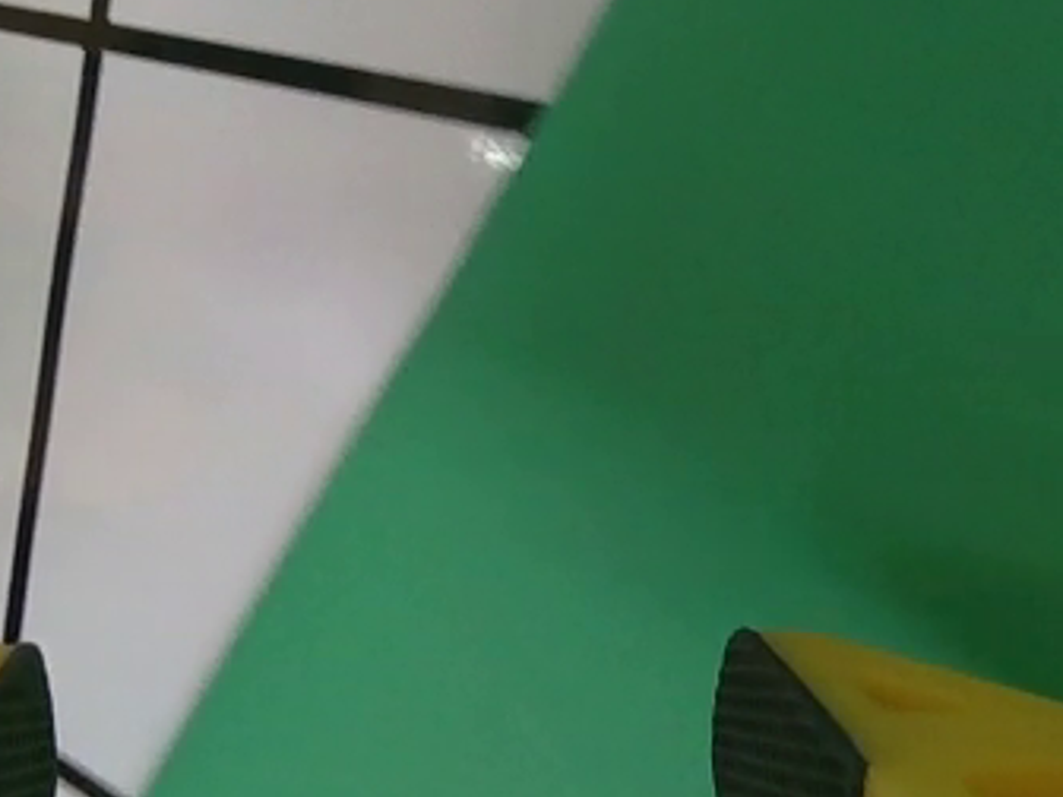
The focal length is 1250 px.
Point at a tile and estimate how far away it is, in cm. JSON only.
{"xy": [270, 245], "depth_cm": 14.9}
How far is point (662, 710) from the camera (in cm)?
12.2
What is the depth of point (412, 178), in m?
0.138
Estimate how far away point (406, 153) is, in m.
0.138
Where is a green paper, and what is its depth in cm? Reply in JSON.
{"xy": [909, 305], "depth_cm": 10.8}
